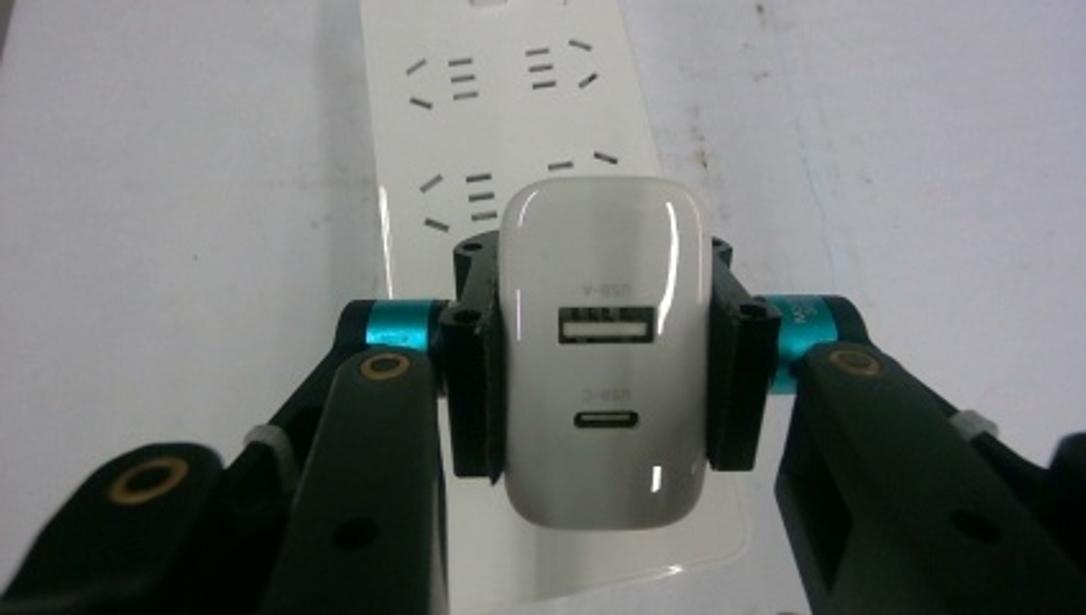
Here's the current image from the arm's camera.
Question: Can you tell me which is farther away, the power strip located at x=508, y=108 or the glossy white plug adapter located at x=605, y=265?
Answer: power strip

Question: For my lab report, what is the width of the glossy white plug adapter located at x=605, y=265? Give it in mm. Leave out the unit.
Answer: 33

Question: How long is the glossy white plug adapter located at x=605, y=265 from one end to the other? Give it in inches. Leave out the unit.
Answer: 2.4

